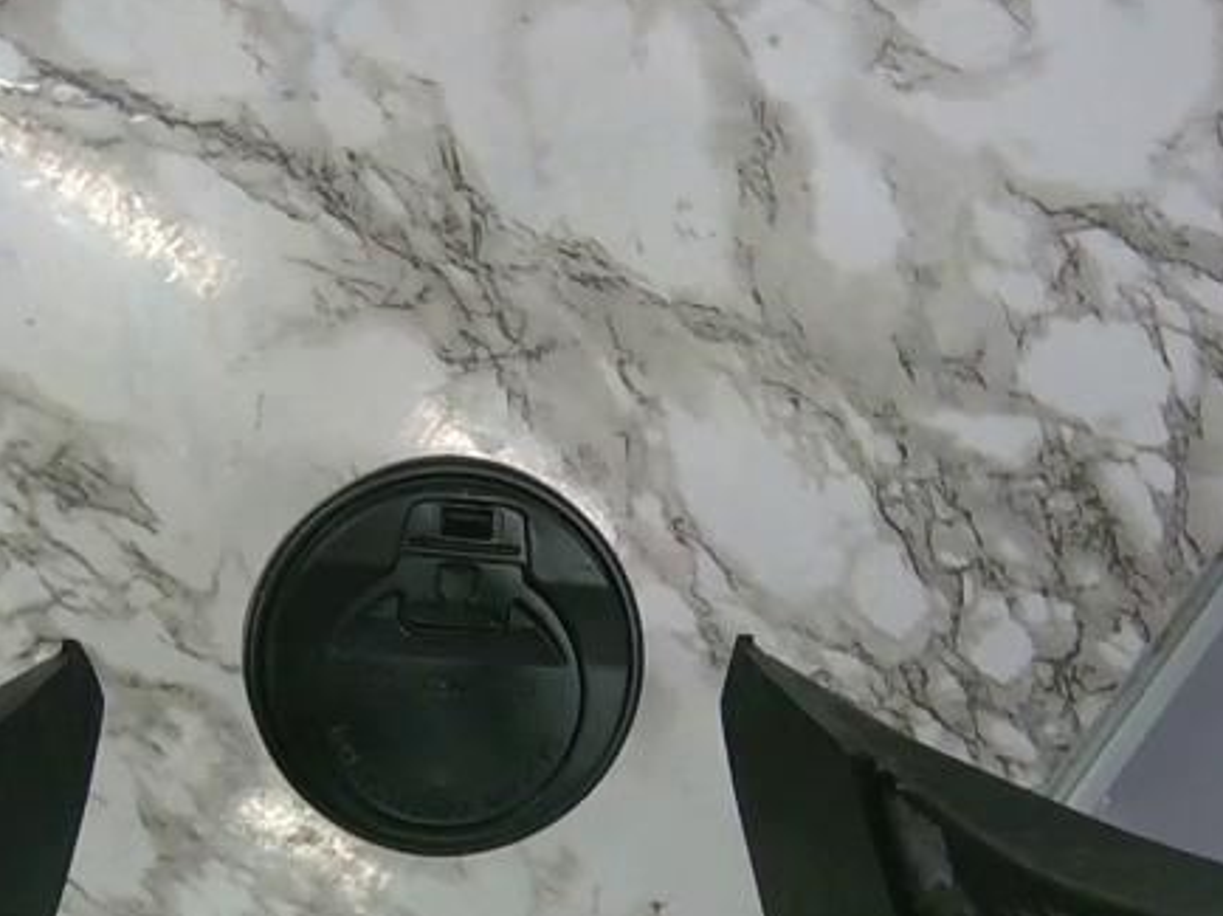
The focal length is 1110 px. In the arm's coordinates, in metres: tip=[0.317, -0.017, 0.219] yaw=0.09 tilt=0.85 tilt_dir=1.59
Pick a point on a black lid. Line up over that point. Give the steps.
Black lid: at (441, 627)
Spot straight below the gripper: (391, 615)
Error right in the image ≈ 0.011 m
Error up in the image ≈ -0.003 m
Image right, in the arm's axes = (cos(yaw), sin(yaw)) = (cos(0.09), sin(0.09)) = (0.996, 0.090)
Image up, in the arm's axes = (-sin(yaw), cos(yaw)) = (-0.090, 0.996)
Move = error right × image right + error up × image up = 0.011 × (0.996, 0.090) + (-0.003) × (-0.090, 0.996) = (0.011, -0.002) m
Target = tip + move = (0.317, -0.017) + (0.011, -0.002) = (0.328, -0.019) m
Length of the move = √(0.011² + (-0.002)²) = 0.011 m
Lined up before the move (within 0.02 m)? 0.011 < 0.02, so yes
